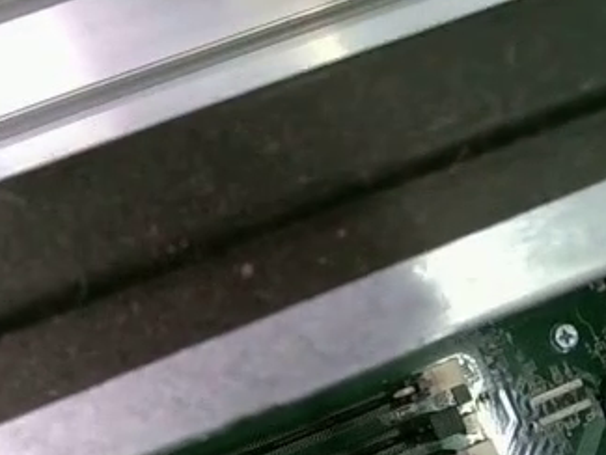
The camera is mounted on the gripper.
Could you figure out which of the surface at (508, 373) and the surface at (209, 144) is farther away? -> The surface at (508, 373).
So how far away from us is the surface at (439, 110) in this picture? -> 4.7 centimeters.
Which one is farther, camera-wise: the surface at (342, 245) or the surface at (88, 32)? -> The surface at (88, 32).
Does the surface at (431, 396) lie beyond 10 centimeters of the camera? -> Yes.
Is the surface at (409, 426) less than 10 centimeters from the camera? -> No.
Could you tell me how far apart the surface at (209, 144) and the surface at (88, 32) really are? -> 21.0 centimeters.
